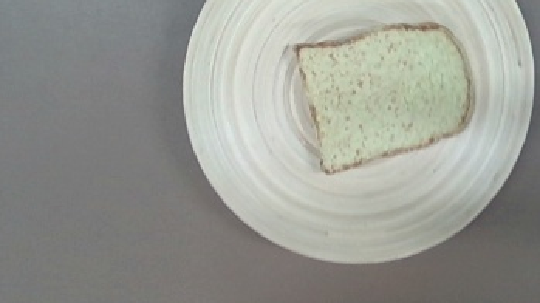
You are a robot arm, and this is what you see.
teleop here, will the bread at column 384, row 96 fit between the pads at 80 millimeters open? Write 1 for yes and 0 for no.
0

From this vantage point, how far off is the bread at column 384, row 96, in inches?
Looking through the camera, the bread at column 384, row 96 is about 20.7 inches away.

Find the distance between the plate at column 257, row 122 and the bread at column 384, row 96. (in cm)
The distance of the plate at column 257, row 122 from the bread at column 384, row 96 is about 11.6 centimeters.

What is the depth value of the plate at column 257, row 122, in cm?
The camera is separated from the plate at column 257, row 122 by 53.9 centimeters.

